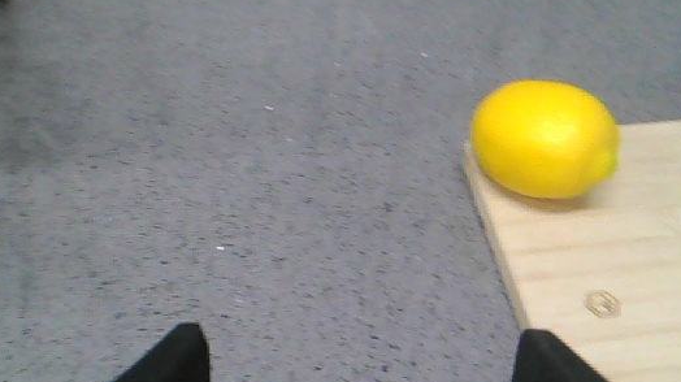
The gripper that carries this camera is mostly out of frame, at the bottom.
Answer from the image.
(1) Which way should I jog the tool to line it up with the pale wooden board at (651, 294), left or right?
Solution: Right.
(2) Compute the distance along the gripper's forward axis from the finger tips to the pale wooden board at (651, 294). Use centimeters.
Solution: 19.5 cm.
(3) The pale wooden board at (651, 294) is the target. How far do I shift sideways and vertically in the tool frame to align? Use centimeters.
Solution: 15.1 cm right; 9.7 cm down.
